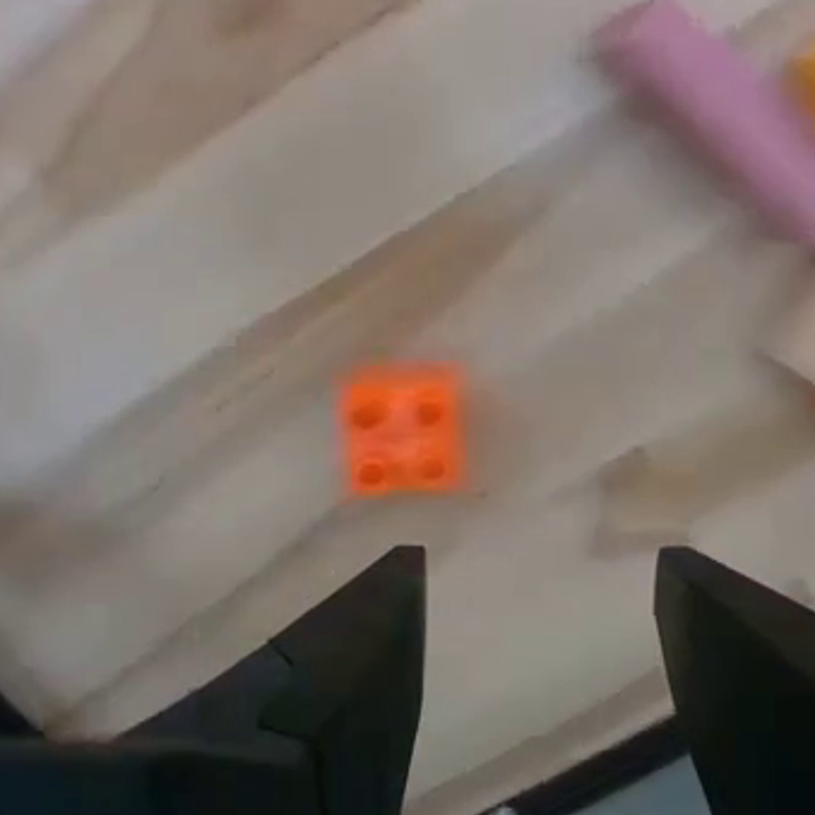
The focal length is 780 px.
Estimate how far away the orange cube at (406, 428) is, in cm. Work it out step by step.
Real size: about 3.3 cm
Edge pixels: (340, 431), (462, 427)
Apparent size = sqrt((462 - 340)^2 + (431 - 427)^2) = 122 px
Distance from the camera = focal length * real size / apparent size = 780 * 3.3 / 122 = 21.1 cm
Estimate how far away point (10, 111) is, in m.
0.191
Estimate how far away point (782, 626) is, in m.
0.078
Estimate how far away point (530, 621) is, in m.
0.258
